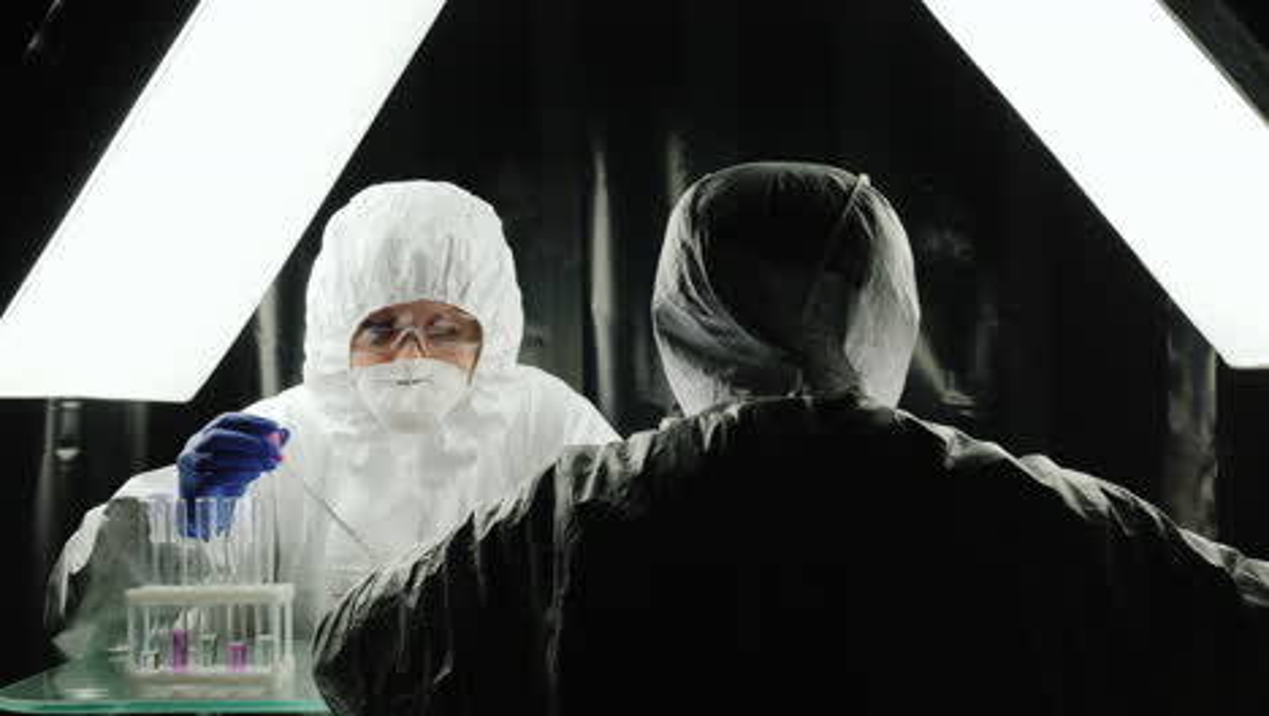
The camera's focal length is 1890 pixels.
[INFO] camera depth of the white face mask seen at (410, 391) (feet): 7.2
[INFO] the white test tube rack seen at (210, 603) width (feet): 0.5
[INFO] the blue latex glove seen at (226, 462) camera range (feet): 6.1
[INFO] measured depth of the white test tube rack seen at (210, 603) (feet): 5.7
[INFO] measured distance the white test tube rack seen at (210, 603) to the white protective suit seen at (345, 443) (feet): 1.8
